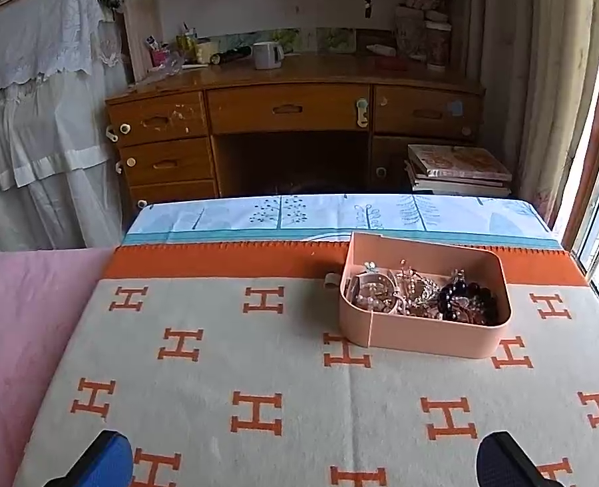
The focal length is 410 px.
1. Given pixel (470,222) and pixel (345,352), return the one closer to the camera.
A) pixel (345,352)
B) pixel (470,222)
A
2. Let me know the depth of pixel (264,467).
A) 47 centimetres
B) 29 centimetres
B
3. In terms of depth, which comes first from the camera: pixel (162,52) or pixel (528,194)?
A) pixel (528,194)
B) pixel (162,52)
A
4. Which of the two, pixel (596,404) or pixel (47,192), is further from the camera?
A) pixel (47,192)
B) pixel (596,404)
A
